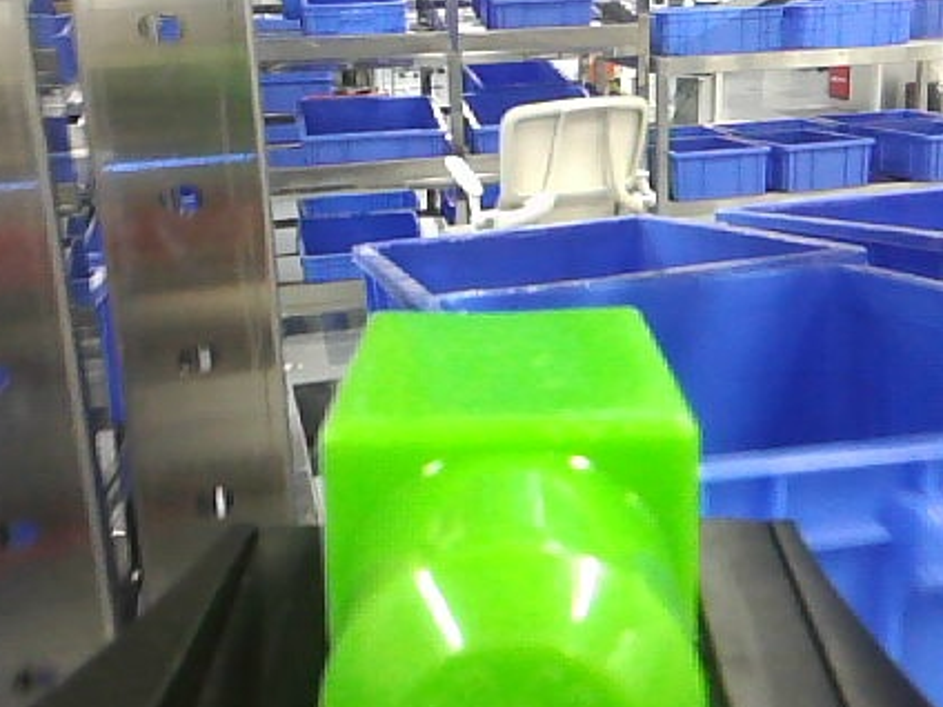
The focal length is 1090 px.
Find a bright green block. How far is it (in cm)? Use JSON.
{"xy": [514, 696], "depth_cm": 7.5}
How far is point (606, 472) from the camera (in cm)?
8.7
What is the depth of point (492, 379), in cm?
9.5
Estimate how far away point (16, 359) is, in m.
0.298
